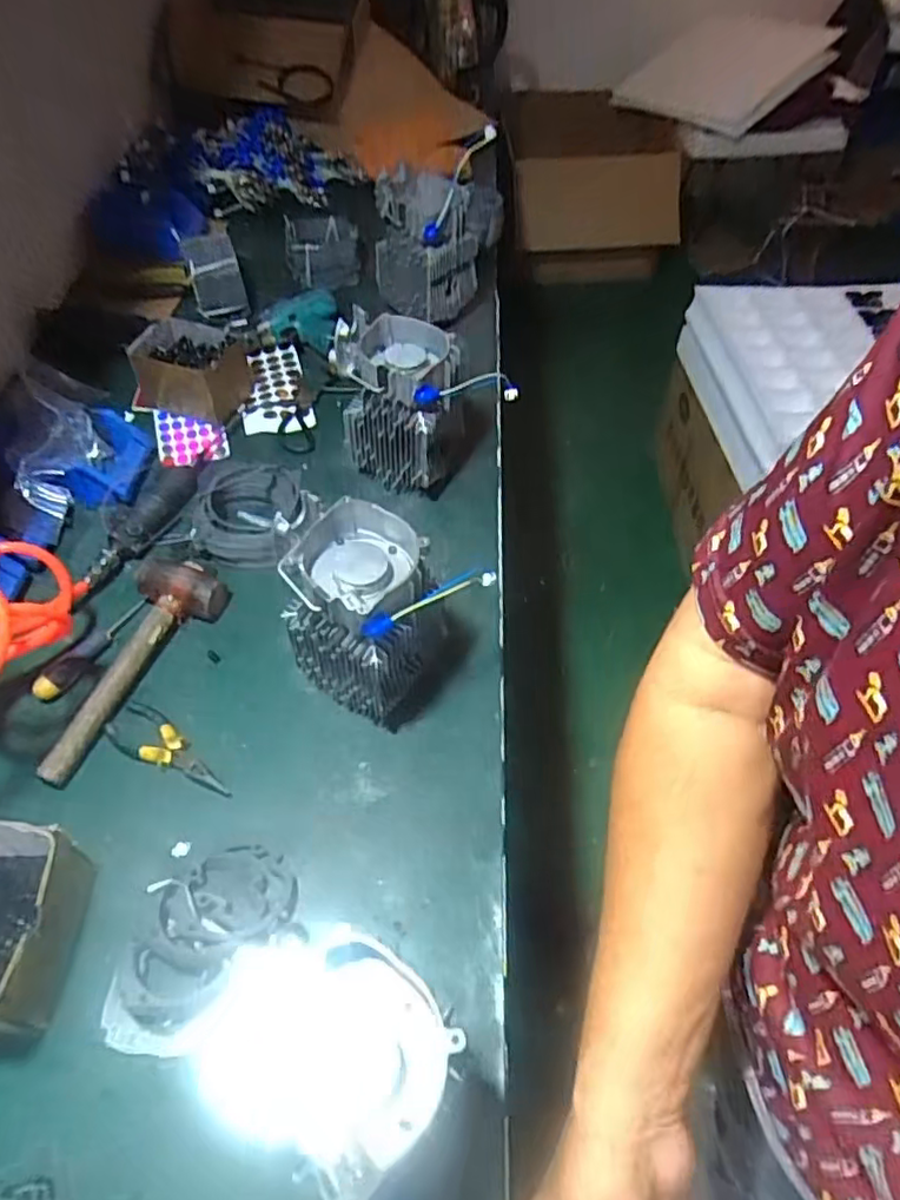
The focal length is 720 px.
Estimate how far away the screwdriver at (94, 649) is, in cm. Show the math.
Edges: (35, 698), (144, 599)
Actual size across the view ≈ 16.8 cm
Size in pixels = √((144 - 35)² + (698 - 599)²) = 147 px
Depth = focal length · actual size / size in pixels = 720 · 16.8 / 147 = 82.3 cm
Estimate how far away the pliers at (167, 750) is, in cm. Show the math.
Edges: (105, 730), (231, 794)
Actual size across the view ≈ 14.7 cm
Size in pixels = √((231 - 105)² + (794 - 730)²) = 141 px
Depth = focal length · actual size / size in pixels = 720 · 14.7 / 141 = 75.1 cm
